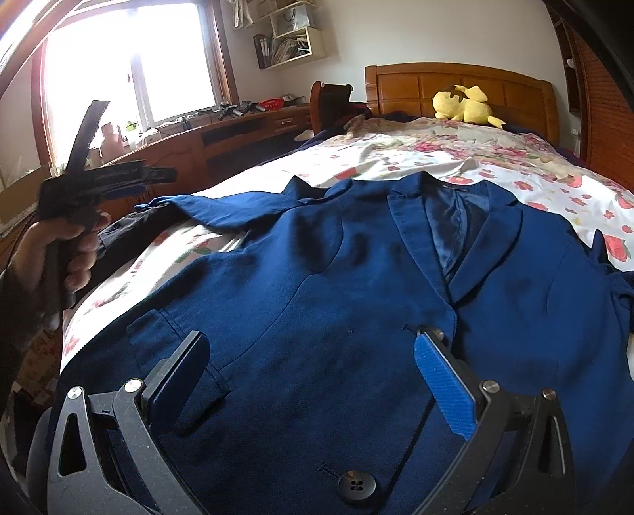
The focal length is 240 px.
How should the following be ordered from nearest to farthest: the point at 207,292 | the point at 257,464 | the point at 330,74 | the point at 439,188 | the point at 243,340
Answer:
the point at 257,464, the point at 243,340, the point at 207,292, the point at 439,188, the point at 330,74

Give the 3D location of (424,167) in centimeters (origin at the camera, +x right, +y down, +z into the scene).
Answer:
(25.4, -22.4, 47.2)

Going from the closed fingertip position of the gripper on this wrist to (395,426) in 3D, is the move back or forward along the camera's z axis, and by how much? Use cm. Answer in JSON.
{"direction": "back", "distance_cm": 3.5}

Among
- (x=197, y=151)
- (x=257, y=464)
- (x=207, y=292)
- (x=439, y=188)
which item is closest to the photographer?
(x=257, y=464)

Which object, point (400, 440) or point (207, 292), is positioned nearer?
point (400, 440)

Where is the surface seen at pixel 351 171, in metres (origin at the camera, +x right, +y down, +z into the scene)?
(0.086, -0.205, 0.492)

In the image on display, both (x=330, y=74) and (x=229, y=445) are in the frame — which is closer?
(x=229, y=445)

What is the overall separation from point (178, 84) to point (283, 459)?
1939 millimetres

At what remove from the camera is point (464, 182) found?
1.310ft

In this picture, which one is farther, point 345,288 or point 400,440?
point 345,288

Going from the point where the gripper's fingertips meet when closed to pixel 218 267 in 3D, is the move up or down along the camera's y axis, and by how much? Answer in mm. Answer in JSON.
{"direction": "up", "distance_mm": 36}

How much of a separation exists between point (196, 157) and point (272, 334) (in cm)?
115.3

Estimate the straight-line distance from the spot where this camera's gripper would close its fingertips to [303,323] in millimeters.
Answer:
32

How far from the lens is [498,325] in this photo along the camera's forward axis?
135mm

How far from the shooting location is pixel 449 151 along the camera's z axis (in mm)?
670

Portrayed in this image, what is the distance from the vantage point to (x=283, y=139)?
1412 millimetres

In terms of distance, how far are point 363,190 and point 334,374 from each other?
0.306 meters

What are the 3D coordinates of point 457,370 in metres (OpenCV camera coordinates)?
(0.054, 0.038, 0.072)

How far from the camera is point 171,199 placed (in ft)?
1.291

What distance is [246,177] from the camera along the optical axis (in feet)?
2.105

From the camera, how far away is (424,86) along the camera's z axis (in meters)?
1.110

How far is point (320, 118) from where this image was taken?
1081mm

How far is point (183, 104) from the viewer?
1.231 metres

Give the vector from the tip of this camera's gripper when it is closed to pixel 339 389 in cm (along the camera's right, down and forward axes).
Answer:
(1.4, 2.9, -1.1)

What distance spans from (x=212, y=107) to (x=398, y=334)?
6.109 ft

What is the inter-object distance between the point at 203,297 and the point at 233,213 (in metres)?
0.171

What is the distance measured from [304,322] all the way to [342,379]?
5.0cm
